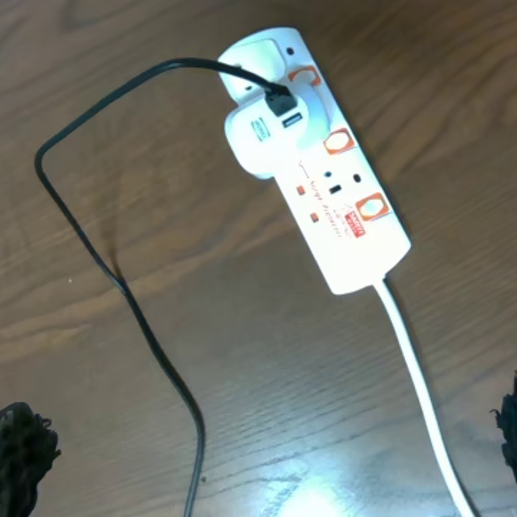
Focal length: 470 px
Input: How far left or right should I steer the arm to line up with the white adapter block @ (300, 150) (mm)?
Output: right by 28 mm
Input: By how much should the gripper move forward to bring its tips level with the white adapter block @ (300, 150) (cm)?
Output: 24.5 cm
